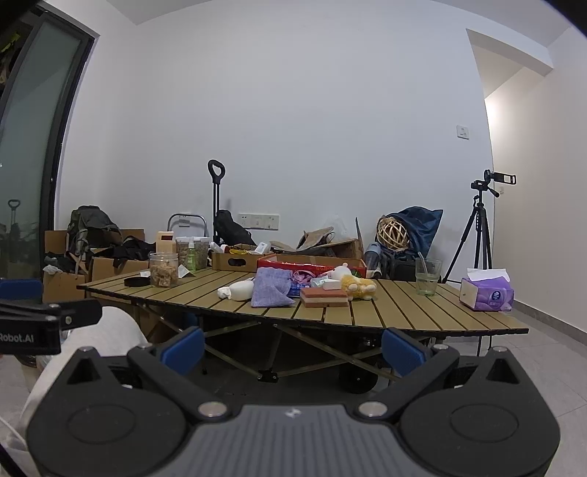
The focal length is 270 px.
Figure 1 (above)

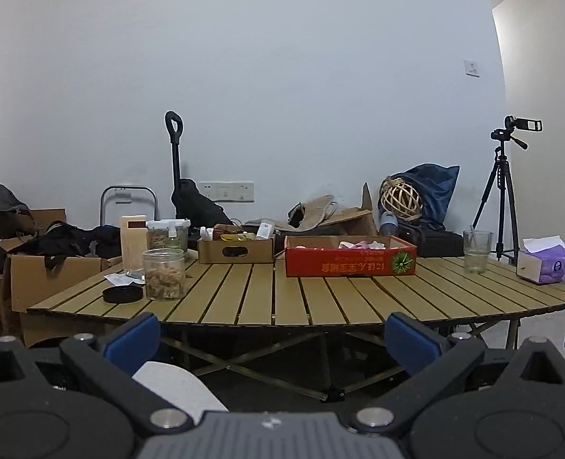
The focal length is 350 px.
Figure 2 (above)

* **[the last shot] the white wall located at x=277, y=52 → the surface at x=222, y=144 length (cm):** 51.5
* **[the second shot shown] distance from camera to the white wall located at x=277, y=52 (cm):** 152.4
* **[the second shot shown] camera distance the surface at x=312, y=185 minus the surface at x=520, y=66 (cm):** -79.2
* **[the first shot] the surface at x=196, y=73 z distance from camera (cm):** 153.4
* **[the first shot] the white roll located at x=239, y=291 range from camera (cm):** 61.5
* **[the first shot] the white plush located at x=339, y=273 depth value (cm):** 70.4
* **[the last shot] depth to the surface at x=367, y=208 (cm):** 132.7
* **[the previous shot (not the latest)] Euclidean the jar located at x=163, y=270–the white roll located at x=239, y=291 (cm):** 24.1
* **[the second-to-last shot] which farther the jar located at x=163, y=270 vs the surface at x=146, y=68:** surface at x=146, y=68
